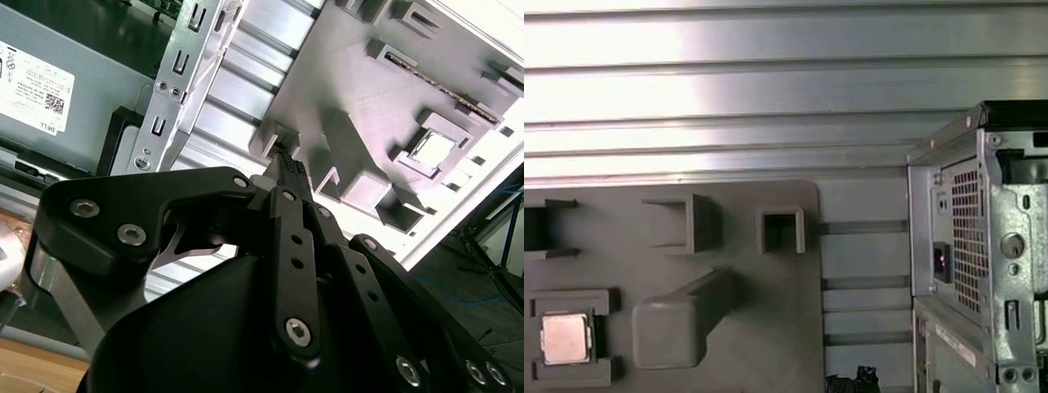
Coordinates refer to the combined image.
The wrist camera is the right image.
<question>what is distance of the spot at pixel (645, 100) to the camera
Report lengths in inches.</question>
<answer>14.8 inches.</answer>
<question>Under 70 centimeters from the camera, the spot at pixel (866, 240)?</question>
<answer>Yes.</answer>
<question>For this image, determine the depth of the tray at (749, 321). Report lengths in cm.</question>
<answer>35.9 centimeters.</answer>
